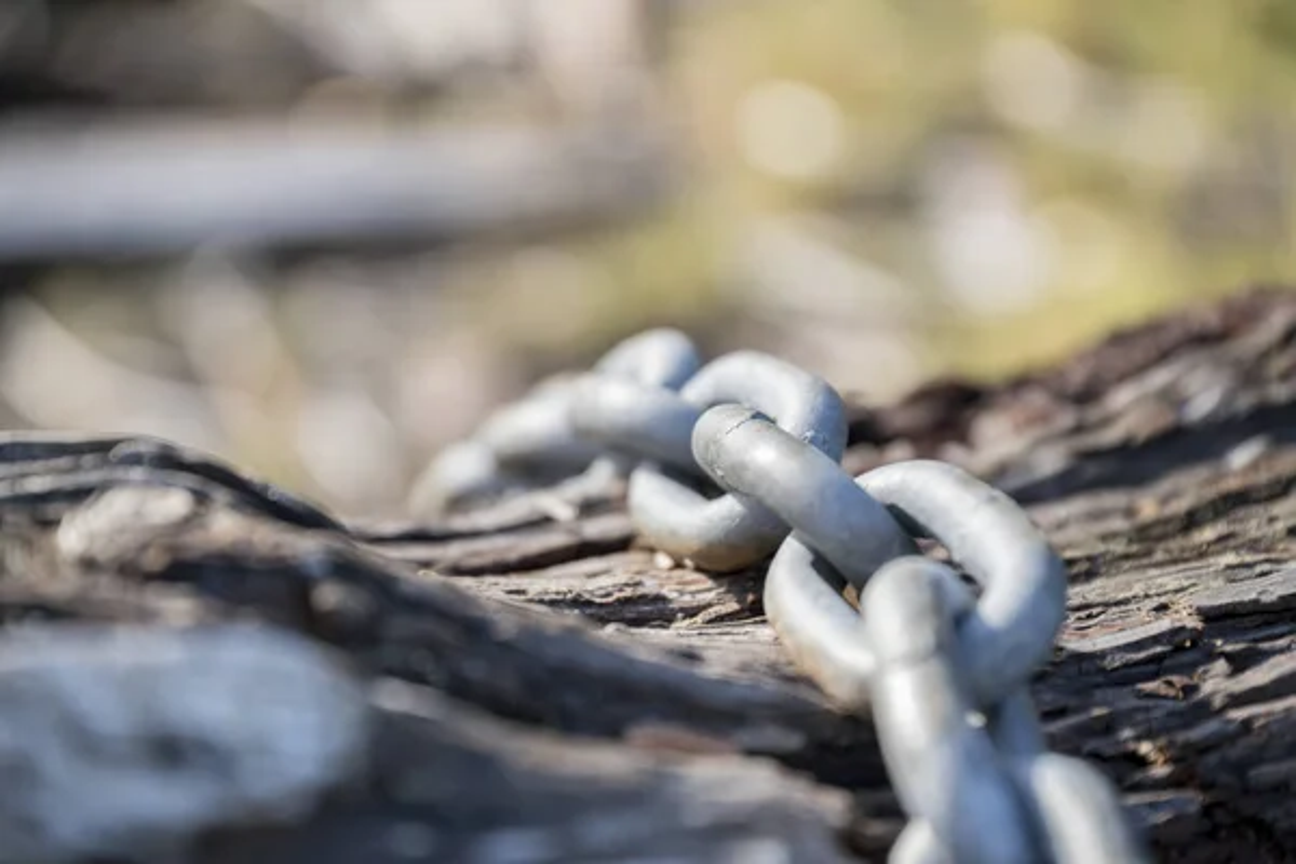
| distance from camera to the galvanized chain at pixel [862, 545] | 43.4 centimetres. |
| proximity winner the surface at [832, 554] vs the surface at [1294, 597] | The surface at [832, 554]. |
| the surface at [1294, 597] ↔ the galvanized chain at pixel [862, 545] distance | 12.1 centimetres. |
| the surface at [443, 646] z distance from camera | 41.1 centimetres. |
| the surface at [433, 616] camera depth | 41.4 centimetres. |
